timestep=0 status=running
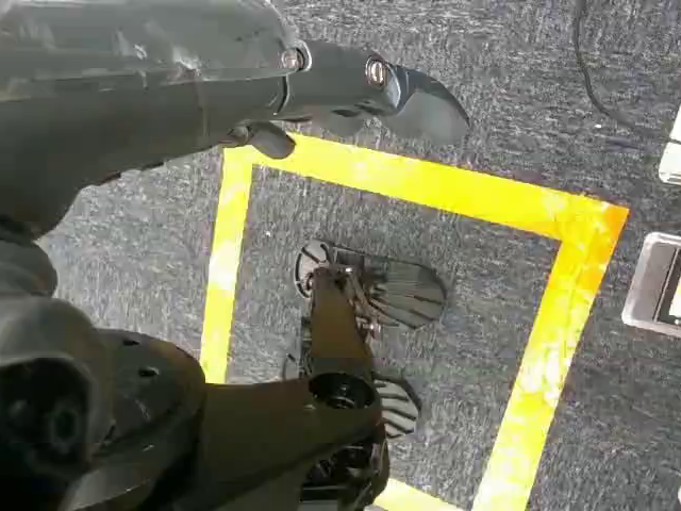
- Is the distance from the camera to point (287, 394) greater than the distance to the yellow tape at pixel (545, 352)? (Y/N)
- N
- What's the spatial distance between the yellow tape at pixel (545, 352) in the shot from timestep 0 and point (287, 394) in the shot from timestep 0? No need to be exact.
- Straight line: 416 mm.
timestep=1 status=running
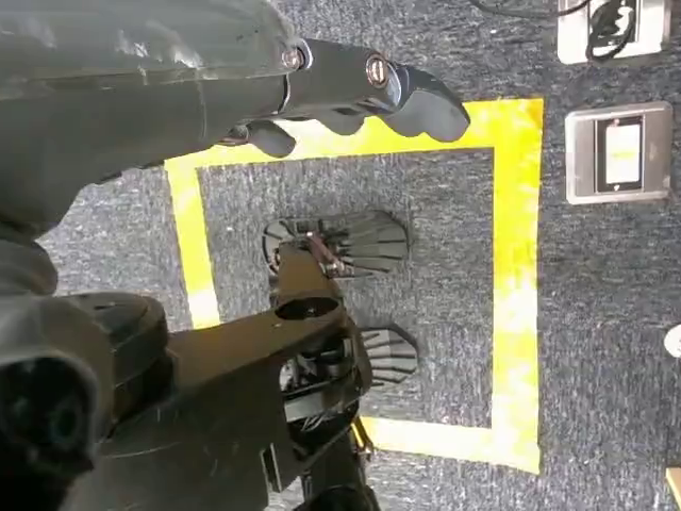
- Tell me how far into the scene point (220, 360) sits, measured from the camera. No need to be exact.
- It's about 255 mm away.
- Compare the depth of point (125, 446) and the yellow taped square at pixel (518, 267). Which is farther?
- The yellow taped square at pixel (518, 267) is the more distant one.
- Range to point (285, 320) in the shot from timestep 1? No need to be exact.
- 314 mm, roughly.
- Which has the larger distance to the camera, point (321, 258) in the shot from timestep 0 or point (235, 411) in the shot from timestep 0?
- Point (321, 258) in the shot from timestep 0.
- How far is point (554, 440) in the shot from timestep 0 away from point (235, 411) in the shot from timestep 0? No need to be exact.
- About 498 mm apart.
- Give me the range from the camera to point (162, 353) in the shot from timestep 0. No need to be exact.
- 228 mm or so.
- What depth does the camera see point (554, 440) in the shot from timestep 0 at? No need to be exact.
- Estimated at 589 mm.
